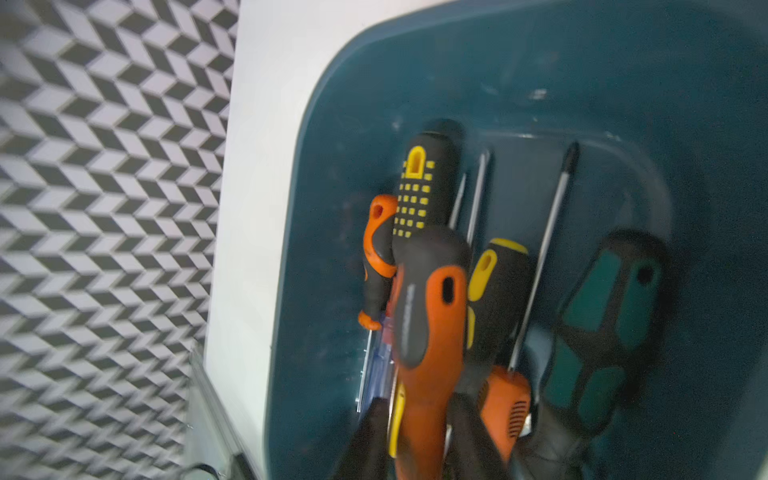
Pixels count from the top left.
The teal storage box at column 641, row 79 appears at a camera distance of 2.8 in.
Relative to the jaws and in their own frame, the screwdriver at column 601, row 329 is 2.5 in to the right, 1.1 in up and 0.2 in forward.
Measured sideways from the fingers, the position of the teal storage box is 2.4 in to the right.
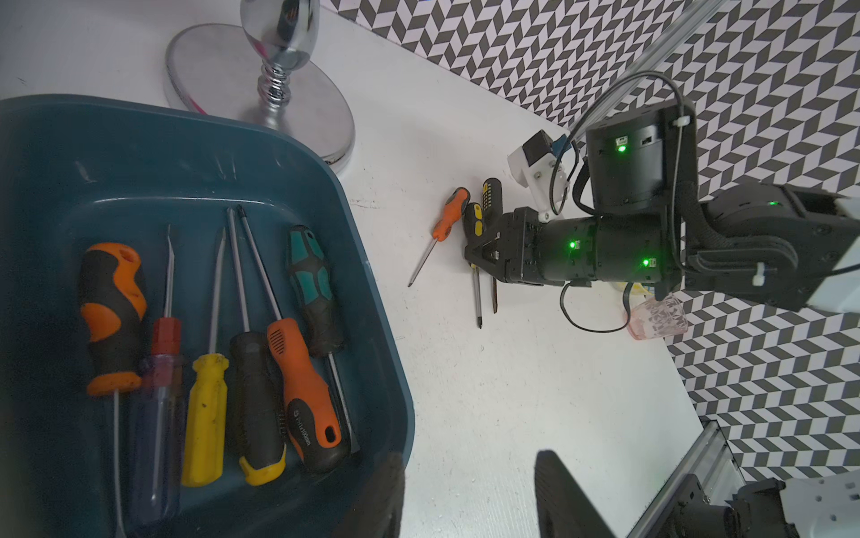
The screwdriver at column 455, row 204 appears at a camera distance of 14.9 in.
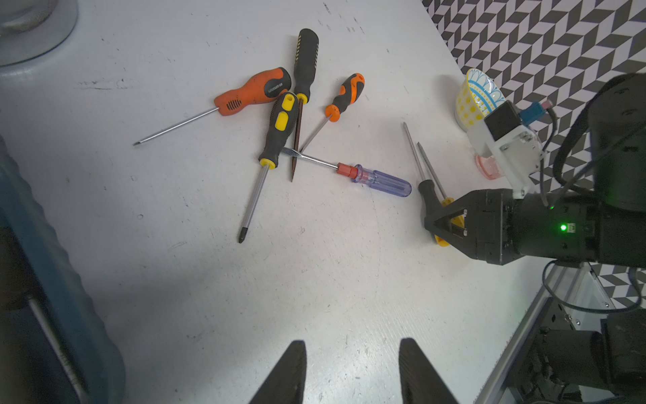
The long-shafted orange-handled screwdriver at column 351, row 90 appears at a camera distance of 11.4 in.
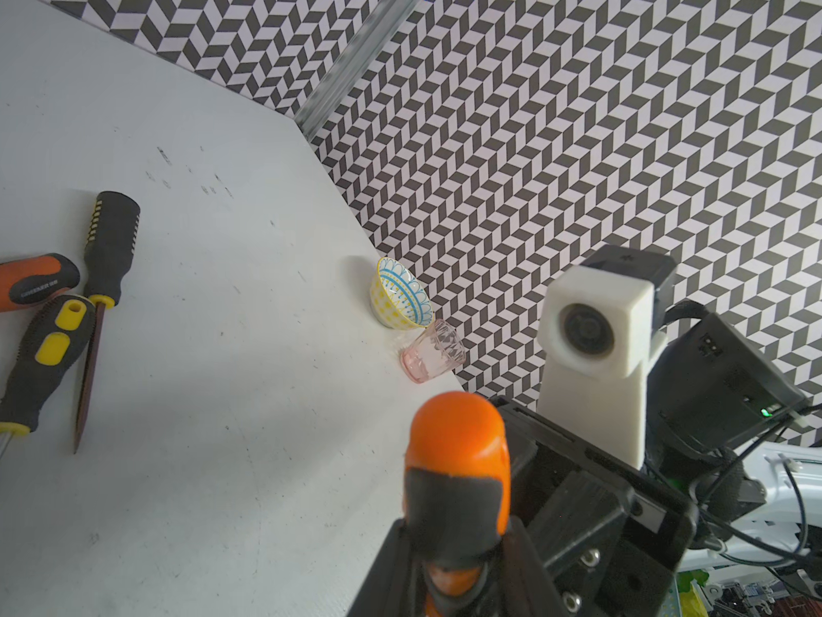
The black-and-yellow handle at column 110, row 245 appears at a camera distance of 10.0 in.
